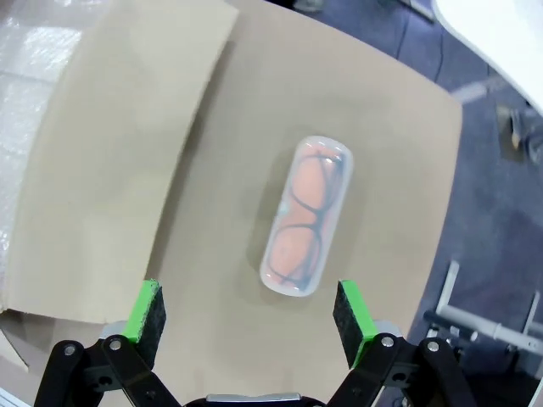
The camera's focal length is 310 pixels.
What depth does the camera see pixel (254, 187) at? Answer: roughly 31.3 cm
From pixel (119, 290), how far is pixel (254, 187)? Answer: roughly 16.6 cm
Okay, pixel (233, 88) versus pixel (521, 232): which one's closer to the camera? Answer: pixel (233, 88)
farther from camera: pixel (503, 157) or pixel (119, 290)? Answer: pixel (503, 157)
need distance pixel (294, 312) to pixel (521, 232) Answer: roughly 202.4 cm
When you look at this picture and think about how far things are from the camera, which would you say is nearer, pixel (294, 312) or pixel (443, 37)? Answer: pixel (294, 312)
